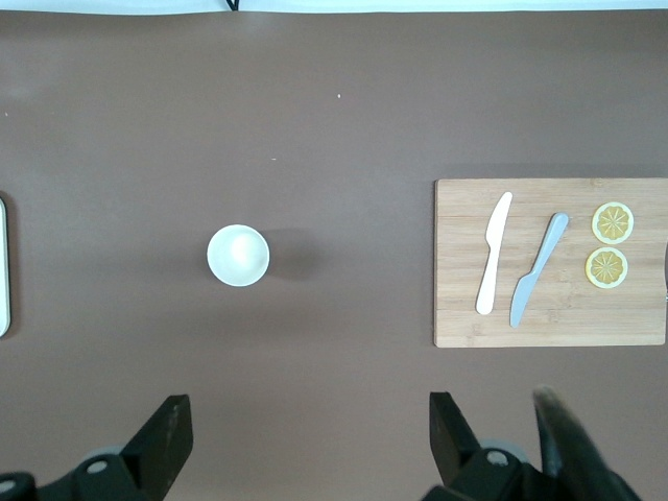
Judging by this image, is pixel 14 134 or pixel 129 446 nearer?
pixel 129 446

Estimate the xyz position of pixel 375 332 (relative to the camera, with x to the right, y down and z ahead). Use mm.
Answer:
(55, 116, 582)

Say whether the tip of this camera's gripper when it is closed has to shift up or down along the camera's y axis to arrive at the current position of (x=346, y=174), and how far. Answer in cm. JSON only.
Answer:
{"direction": "up", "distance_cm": 16.9}

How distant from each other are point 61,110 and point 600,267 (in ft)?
2.600

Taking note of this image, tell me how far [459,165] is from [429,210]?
7.6 cm

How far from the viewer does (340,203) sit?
57.2cm

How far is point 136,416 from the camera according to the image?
0.590 metres

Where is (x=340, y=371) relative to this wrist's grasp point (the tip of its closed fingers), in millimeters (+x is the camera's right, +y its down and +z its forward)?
(17, 113, 421)

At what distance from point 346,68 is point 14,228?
52.6cm

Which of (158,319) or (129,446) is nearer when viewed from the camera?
(129,446)

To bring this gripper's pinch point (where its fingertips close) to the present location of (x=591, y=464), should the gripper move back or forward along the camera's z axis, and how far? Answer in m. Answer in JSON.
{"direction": "back", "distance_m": 0.069}

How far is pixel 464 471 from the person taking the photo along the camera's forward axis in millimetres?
101

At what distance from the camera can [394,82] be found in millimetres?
561

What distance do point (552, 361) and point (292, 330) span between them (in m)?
0.380

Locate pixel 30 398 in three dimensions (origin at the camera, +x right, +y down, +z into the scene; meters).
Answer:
(-0.450, 0.215, 0.589)

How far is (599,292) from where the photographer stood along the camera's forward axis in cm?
56.5

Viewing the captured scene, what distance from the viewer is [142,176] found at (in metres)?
0.571

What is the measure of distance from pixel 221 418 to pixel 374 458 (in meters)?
0.232

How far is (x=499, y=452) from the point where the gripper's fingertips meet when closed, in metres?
0.080

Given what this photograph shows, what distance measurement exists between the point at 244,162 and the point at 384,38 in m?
0.260

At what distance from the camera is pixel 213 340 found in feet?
1.916

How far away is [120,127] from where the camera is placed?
0.567 meters

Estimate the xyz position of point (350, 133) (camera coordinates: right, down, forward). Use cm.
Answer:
(1.9, -16.7, 56.6)

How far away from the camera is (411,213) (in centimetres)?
57.2
